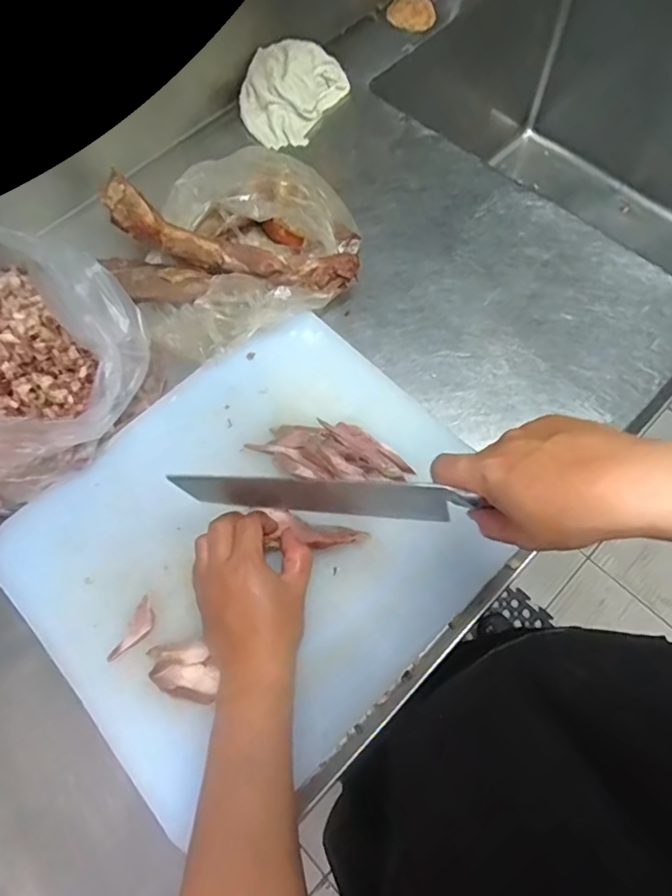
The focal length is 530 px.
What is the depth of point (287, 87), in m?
0.684
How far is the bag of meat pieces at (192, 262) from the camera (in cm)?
60.8
